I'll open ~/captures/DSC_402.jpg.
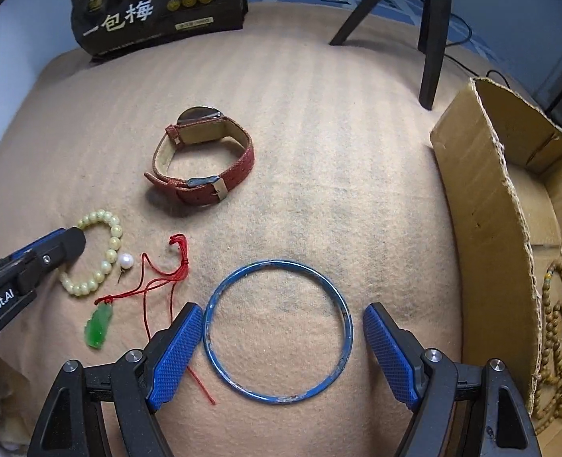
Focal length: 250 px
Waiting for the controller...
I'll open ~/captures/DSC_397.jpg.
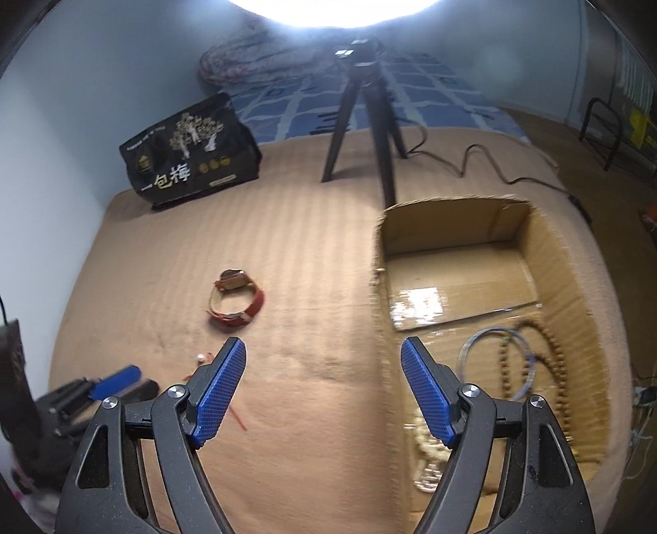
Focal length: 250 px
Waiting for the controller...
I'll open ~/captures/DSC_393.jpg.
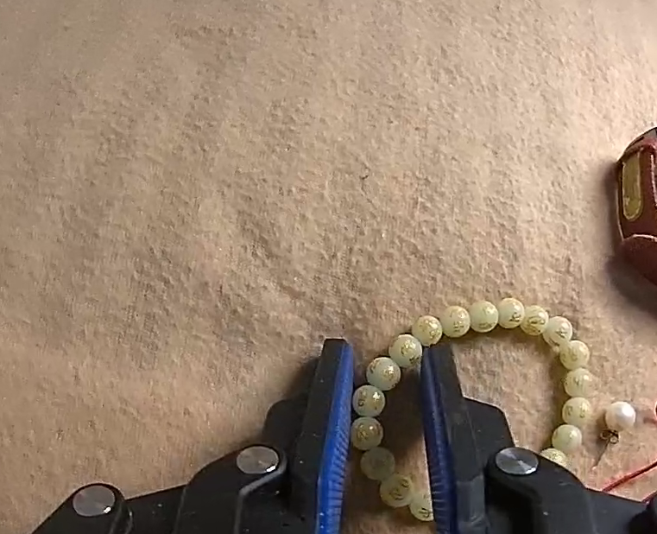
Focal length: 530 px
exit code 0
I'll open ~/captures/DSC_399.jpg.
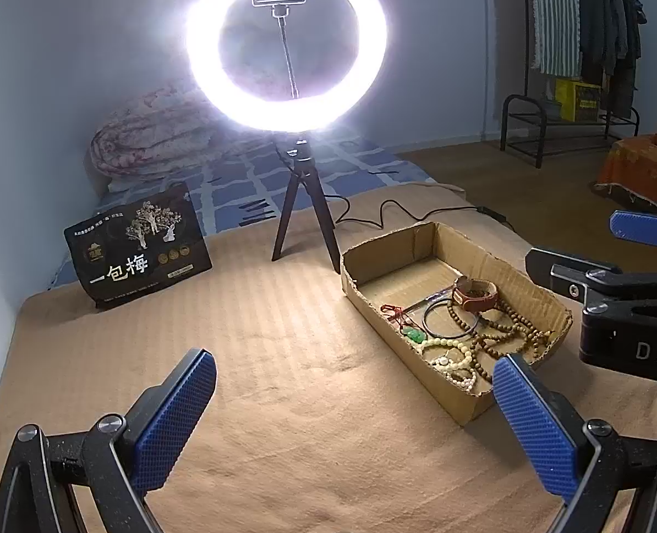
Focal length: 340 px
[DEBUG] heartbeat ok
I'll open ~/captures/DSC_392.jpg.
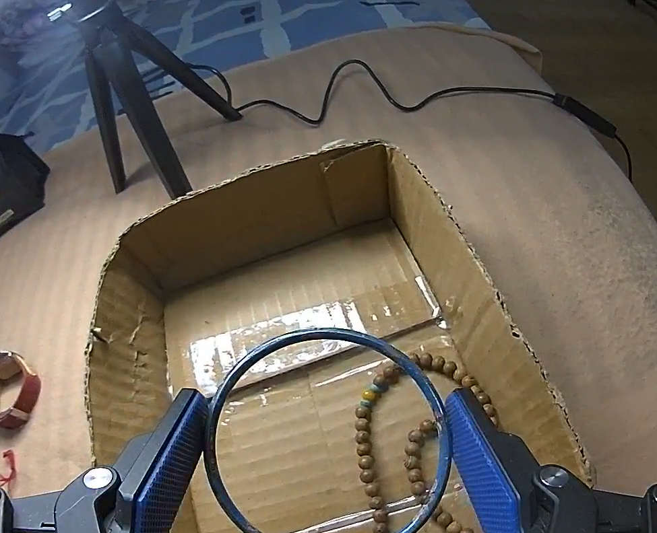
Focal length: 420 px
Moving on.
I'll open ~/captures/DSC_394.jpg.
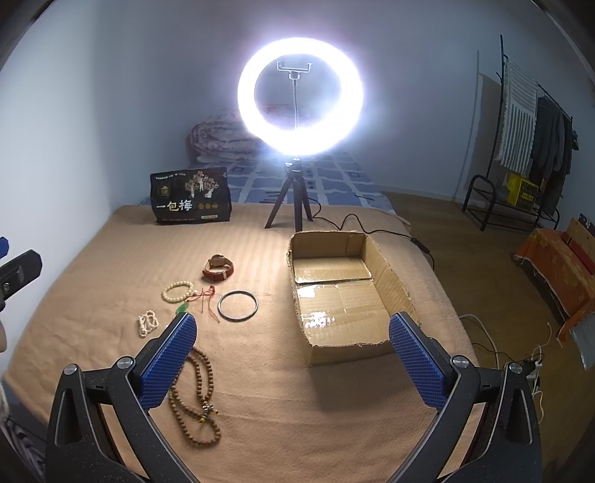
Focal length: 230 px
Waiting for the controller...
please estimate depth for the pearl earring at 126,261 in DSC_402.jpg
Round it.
About 11 cm
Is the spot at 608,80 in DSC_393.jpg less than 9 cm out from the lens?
Nope
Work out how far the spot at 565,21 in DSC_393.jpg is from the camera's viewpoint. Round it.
About 18 cm
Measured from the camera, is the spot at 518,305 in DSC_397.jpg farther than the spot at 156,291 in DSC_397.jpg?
Nope
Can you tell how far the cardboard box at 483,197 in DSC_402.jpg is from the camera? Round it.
About 8 cm
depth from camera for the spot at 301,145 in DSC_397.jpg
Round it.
About 40 cm
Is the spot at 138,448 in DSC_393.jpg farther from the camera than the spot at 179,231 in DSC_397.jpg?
Nope
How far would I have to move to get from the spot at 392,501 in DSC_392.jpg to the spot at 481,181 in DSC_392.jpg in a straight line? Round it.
About 20 cm
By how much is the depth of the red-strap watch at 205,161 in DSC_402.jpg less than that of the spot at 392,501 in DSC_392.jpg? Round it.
2 cm
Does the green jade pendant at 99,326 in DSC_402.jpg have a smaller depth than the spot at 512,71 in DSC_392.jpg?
Yep
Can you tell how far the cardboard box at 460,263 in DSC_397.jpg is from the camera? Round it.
About 22 cm
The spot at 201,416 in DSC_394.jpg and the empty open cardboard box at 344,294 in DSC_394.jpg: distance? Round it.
About 31 cm
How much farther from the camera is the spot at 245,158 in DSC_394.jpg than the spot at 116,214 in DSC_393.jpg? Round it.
107 cm
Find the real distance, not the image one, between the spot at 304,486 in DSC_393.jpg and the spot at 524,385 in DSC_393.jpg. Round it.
About 7 cm
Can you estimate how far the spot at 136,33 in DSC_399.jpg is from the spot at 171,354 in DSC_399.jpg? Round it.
About 150 cm
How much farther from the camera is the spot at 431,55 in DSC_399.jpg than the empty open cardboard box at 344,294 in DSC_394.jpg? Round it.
120 cm
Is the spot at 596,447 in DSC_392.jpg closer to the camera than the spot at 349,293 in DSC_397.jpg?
Yep
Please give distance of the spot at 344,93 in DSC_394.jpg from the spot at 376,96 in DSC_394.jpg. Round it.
About 139 cm
